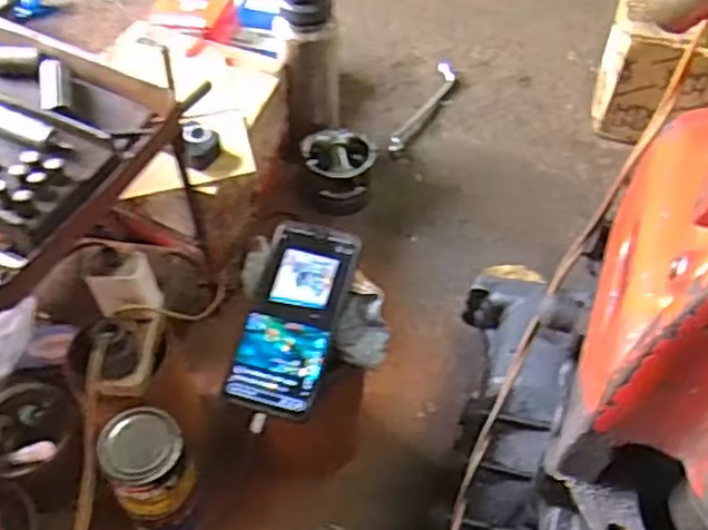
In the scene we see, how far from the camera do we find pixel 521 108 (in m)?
1.126

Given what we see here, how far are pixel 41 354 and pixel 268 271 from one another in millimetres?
321

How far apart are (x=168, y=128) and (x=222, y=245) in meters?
0.403

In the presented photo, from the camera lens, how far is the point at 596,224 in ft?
1.843

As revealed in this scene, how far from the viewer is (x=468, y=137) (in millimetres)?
1082

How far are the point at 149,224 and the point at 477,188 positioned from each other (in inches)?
17.46

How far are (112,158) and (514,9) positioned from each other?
3.206 feet

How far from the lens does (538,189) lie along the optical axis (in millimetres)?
1024

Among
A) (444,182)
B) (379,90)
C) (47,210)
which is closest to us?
(47,210)

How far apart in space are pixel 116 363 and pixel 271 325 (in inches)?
5.24

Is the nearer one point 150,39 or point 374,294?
point 374,294

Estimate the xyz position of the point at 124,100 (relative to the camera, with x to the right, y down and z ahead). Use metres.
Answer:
(-0.178, -0.127, 0.570)

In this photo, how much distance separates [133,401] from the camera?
64.6 centimetres

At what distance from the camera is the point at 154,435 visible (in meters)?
0.626

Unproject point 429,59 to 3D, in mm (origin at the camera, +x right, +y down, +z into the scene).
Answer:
(123, -336, 1202)

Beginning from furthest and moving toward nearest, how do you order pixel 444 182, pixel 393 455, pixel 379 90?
pixel 379 90
pixel 444 182
pixel 393 455

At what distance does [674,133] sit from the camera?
1.580ft

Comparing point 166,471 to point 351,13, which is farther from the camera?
point 351,13

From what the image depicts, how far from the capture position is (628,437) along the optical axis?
37.6 centimetres

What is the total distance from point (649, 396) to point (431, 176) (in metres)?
0.717

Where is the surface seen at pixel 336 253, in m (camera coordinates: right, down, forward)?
(-0.015, -0.010, 0.638)

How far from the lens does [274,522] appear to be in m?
0.736
